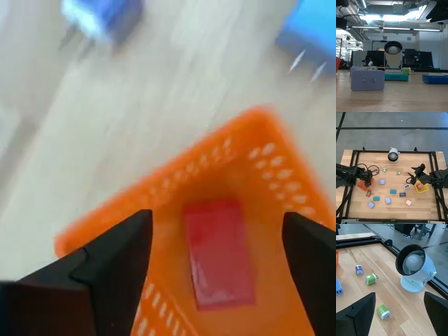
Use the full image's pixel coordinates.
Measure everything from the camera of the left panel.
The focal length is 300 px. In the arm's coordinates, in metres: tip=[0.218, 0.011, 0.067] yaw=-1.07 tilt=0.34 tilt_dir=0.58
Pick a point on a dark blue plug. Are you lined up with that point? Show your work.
Dark blue plug: at (104, 15)
Where the gripper would land: (209, 204)
Error right in the picture ≈ -0.055 m
Error up in the picture ≈ 0.099 m
Picture right, in the arm's axes = (cos(yaw), sin(yaw)) = (cos(-1.07), sin(-1.07)) = (0.480, -0.877)
Picture up, in the arm's axes = (-sin(yaw), cos(yaw)) = (0.877, 0.480)
Move = error right · picture right + error up · picture up = -0.055 · (0.480, -0.877) + 0.099 · (0.877, 0.480) = (0.060, 0.096) m
New position = tip + move = (0.218, 0.011) + (0.060, 0.096) = (0.278, 0.107) m
Distance to move = √(0.060² + 0.096²) = 0.113 m
Lined up (within 0.02 m)? 0.113 ≥ 0.02, so no
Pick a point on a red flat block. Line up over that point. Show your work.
Red flat block: at (216, 252)
Where the gripper would land: (209, 204)
Error right in the picture ≈ 0.003 m
Error up in the picture ≈ -0.026 m
Picture right, in the arm's axes = (cos(yaw), sin(yaw)) = (cos(-1.07), sin(-1.07)) = (0.480, -0.877)
Picture up, in the arm's axes = (-sin(yaw), cos(yaw)) = (0.877, 0.480)
Move = error right · picture right + error up · picture up = 0.003 · (0.480, -0.877) + (-0.026) · (0.877, 0.480) = (-0.021, -0.015) m
New position = tip + move = (0.218, 0.011) + (-0.021, -0.015) = (0.197, -0.004) m
Distance to move = √((-0.021)² + (-0.015)²) = 0.026 m
Lined up already (within 0.02 m)? 0.026 ≥ 0.02, so no
